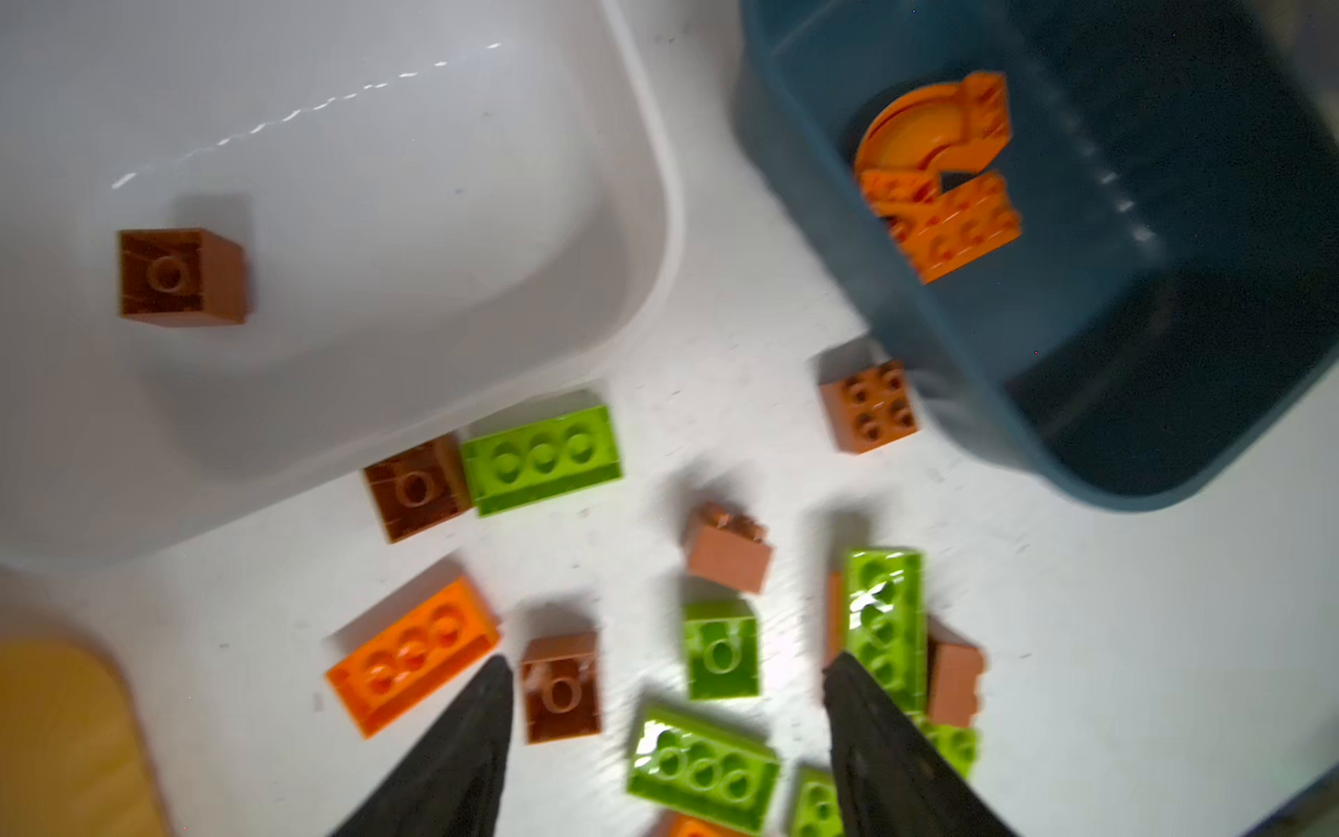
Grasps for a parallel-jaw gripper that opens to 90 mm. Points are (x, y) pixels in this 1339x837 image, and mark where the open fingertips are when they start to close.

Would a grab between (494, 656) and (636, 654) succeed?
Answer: Yes

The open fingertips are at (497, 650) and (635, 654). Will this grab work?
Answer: Yes

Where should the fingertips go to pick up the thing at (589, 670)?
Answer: [[505, 681], [628, 665]]

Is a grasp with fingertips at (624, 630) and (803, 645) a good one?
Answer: Yes

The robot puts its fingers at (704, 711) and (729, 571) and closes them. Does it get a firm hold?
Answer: No

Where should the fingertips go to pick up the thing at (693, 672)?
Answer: [[657, 641], [773, 631]]

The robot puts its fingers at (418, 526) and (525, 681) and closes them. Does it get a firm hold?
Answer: No

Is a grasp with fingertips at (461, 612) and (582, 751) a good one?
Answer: No

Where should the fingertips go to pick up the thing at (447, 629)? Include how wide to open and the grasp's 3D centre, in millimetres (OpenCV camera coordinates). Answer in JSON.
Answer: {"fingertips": [[387, 593], [456, 703]], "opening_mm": 54, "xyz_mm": [-107, 99, 206]}

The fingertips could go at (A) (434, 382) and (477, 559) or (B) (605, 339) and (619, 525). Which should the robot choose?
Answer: A

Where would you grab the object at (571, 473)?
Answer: [[442, 389], [481, 545]]

